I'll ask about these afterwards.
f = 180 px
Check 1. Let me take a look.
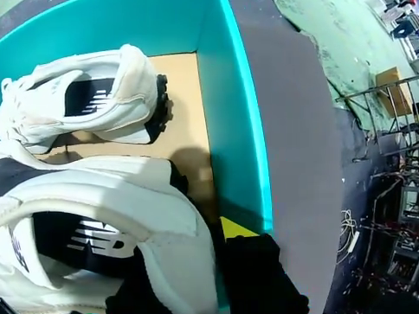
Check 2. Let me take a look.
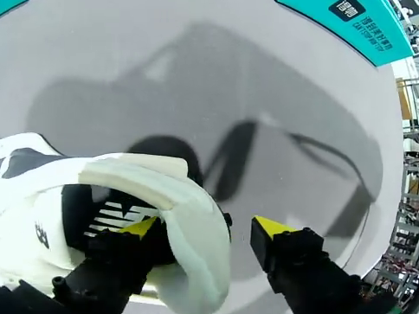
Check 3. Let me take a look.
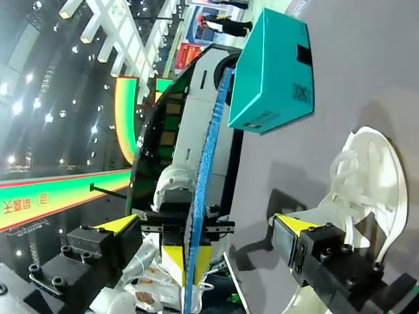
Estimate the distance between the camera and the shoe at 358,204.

Around 5.7 inches

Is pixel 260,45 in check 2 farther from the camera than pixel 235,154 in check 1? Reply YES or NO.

YES

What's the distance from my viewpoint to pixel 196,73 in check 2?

Around 6.6 inches

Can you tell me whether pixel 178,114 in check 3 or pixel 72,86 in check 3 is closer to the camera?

Pixel 178,114 in check 3

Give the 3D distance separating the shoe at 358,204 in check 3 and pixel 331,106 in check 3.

Around 9.4 inches

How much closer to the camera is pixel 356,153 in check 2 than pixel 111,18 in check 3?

168.6 inches

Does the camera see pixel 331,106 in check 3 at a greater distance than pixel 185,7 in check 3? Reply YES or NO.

NO

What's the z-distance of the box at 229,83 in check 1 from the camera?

Around 5.7 inches

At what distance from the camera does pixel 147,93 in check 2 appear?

Around 6.1 inches

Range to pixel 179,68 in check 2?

Around 6.4 inches

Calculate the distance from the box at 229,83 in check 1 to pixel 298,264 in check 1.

Around 13.5 inches

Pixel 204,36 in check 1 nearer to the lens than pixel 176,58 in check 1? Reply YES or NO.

YES

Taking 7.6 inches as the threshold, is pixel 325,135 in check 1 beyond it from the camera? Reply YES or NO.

YES

